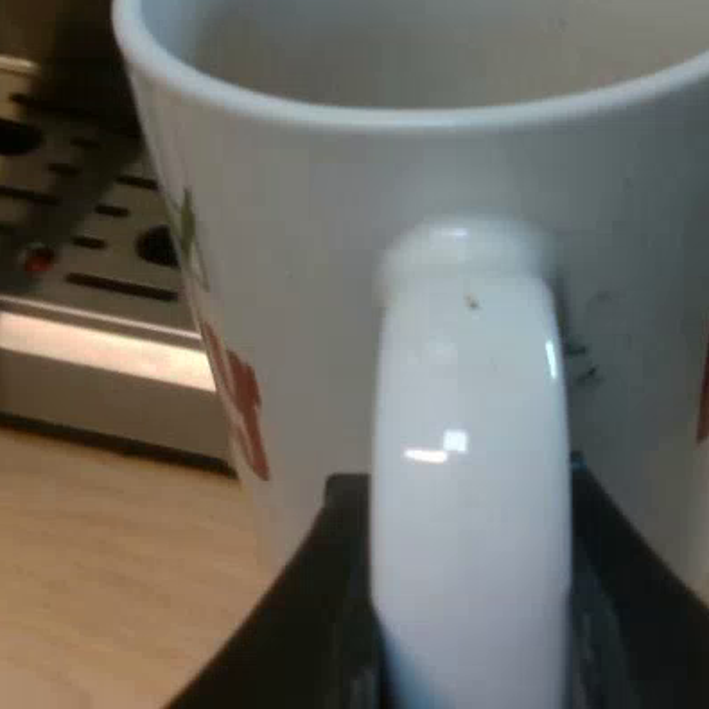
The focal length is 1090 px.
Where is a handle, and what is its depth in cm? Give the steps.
Location: (465, 458)
Edge pixels: (372, 464), (569, 464)
Size in pixels = 569 - 372 = 197 px
Actual size ≈ 1.7 cm
Distance from the camera = focal length * actual size / size in pixels = 1090 * 1.7 / 197 = 9.4 cm
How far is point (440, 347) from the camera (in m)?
0.092
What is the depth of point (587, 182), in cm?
10.8
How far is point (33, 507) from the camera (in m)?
0.353
